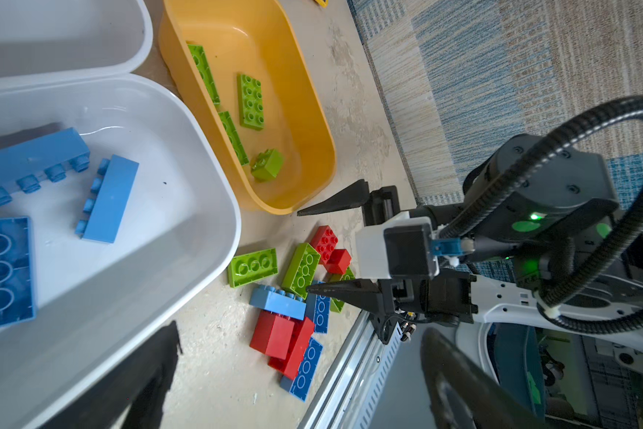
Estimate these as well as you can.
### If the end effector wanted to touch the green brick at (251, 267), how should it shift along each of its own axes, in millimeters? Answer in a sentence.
Measured from the fingertips in the gripper's frame, the green brick at (251, 267) lies 55mm to the left, 108mm down and 168mm forward.

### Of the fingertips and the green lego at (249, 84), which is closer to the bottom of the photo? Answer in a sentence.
The fingertips are closer to the bottom edge than the green lego at (249, 84).

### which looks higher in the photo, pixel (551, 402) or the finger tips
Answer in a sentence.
In the photo, the finger tips appear higher than pixel (551, 402).

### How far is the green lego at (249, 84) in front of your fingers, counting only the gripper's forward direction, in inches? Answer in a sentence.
For the fingertips to be even with the green lego at (249, 84), the arm must advance 11.6in.

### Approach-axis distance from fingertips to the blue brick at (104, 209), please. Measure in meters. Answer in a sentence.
The forward offset of the blue brick at (104, 209) from the gripper's fingertips along the gripper's pointing direction is 0.104m.

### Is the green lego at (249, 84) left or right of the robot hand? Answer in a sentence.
To line up with the green lego at (249, 84), the gripper must shift left.

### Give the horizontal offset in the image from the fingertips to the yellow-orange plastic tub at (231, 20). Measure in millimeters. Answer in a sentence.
Taken left-right from the claw, the yellow-orange plastic tub at (231, 20) is located 83mm to the left.

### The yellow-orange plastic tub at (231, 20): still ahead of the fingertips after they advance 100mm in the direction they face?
Yes

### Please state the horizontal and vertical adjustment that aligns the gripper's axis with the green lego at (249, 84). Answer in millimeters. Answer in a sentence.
In the gripper frame, pointing the fingers straight at the green lego at (249, 84) calls for a shift of 63mm to the left and 70mm up.

